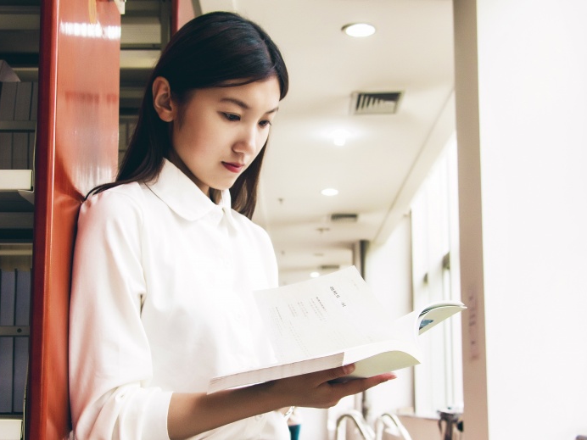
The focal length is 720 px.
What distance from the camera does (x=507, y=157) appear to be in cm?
281

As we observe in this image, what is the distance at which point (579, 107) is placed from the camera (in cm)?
279

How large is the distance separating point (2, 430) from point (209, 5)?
267cm

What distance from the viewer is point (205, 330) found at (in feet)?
3.28

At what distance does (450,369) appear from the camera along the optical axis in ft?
24.6

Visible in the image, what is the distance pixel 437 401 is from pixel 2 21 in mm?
7789

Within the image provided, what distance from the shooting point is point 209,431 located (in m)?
0.99

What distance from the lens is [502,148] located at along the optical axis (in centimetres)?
281

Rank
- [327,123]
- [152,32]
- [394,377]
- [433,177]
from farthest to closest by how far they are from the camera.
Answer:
[433,177], [327,123], [152,32], [394,377]

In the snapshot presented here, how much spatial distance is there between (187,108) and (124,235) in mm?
251

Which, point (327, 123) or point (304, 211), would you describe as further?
point (304, 211)

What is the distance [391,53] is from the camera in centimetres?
391

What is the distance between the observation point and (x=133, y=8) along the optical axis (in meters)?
2.06

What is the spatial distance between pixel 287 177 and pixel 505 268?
12.5 ft

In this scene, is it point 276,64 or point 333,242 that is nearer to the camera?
point 276,64

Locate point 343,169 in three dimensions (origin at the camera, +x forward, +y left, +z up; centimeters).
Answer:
(622, -43, 44)

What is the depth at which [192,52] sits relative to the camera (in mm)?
1098

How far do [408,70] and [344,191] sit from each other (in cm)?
288

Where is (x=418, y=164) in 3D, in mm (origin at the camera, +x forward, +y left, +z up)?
(6022, -1040, 465)

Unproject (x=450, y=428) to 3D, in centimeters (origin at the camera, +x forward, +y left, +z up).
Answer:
(372, -80, -107)

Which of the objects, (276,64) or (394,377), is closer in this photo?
(394,377)

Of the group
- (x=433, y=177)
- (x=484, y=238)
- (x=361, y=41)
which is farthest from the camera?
(x=433, y=177)

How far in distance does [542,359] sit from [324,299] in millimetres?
1891
